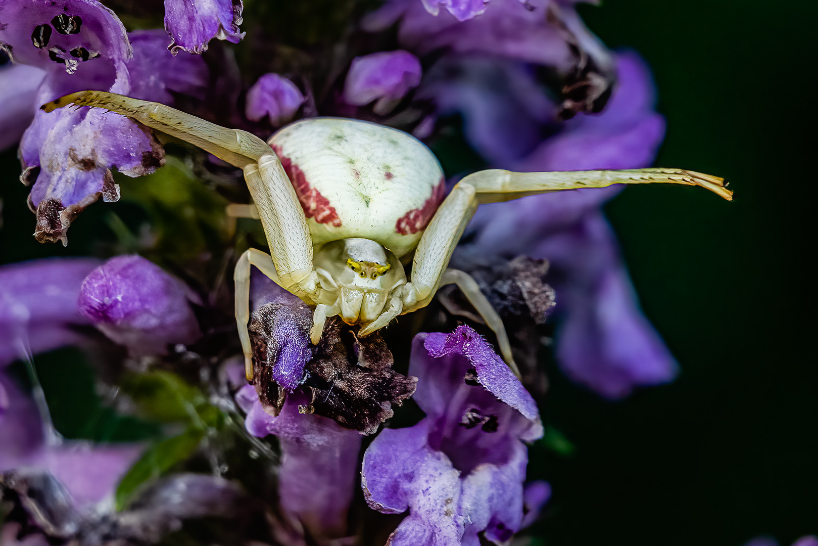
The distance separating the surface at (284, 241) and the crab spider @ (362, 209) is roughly 3mm.
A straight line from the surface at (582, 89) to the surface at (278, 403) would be 20mm long.
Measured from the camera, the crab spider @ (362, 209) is 36mm away.
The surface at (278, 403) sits 35mm from the camera.
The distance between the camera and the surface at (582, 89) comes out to 45mm.
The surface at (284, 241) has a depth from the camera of 35mm.
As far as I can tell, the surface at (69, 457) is 45mm from the camera.
